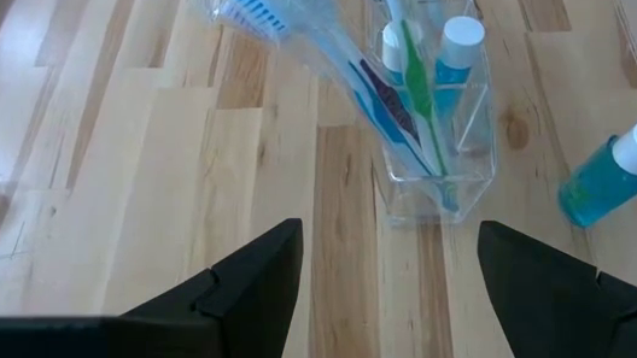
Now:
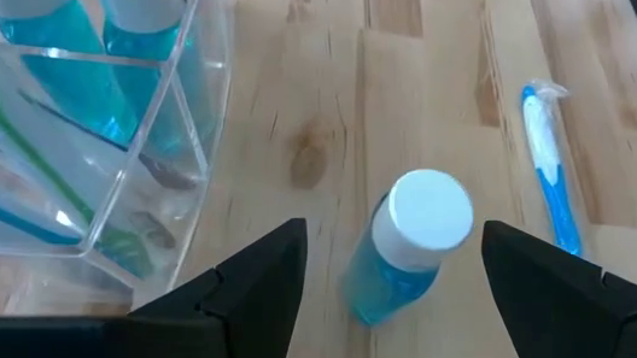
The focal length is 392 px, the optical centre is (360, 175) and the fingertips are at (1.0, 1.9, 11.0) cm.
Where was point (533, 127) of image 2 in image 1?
out of view
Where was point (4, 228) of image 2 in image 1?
[420, 168]
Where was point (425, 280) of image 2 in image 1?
out of view
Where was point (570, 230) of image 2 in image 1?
out of view
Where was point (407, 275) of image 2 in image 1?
[636, 178]
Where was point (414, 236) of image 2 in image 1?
out of view
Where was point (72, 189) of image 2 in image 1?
[440, 154]
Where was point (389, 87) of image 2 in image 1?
[557, 73]
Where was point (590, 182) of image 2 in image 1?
out of view
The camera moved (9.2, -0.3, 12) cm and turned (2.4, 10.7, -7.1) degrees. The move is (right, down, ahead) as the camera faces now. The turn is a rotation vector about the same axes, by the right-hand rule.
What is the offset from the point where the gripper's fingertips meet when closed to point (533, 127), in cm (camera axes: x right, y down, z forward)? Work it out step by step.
In image 1: out of view, so can't triangulate
Depth ≈ 23.0 cm
Right of the camera = (x - centre x) × depth / focal length = (533 - 360) × 23.0 / 392 = 10.2 cm
Down from the camera = (y - centre y) × depth / focal length = (127 - 175) × 23.0 / 392 = -2.8 cm
Offset = (right, down, depth) - fingertips = (10.2, -2.8, 23.0) - (1.0, 1.9, 11.0) = (9.2, -4.7, 12.0) cm
Between the fingers? no
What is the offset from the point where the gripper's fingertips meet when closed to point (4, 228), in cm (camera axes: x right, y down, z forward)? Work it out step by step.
In image 1: (420, 168)
Lens distortion: small
Corrected for the turn = (420, 168) rotated by (-2.4, -10.7, 7.1) degrees = (346, 187)
Shift in x = 346 - 4 = 342 px
Pixels from centre = 346 - 360 = -14 px
Depth = (focal length × move right - pixels from centre × move ahead) / shift = (392 × 9.2 - (-14) × 12) / 342 = (3606.4 - (-168)) / 342 = 3774.4 / 342 = 11.0 cm
Right of the camera = (x - centre x) × depth / focal length = (4 - 360) × 11.0 / 392 = -10.0 cm
Down from the camera = (y - centre y) × depth / focal length = (228 - 175) × 11.0 / 392 = 1.5 cm
Offset = (right, down, depth) - fingertips = (-10.0, 1.5, 11.0) - (1.0, 1.9, 11.0) = (-11.0, -0.4, 0.0) cm
Between the fingers? no
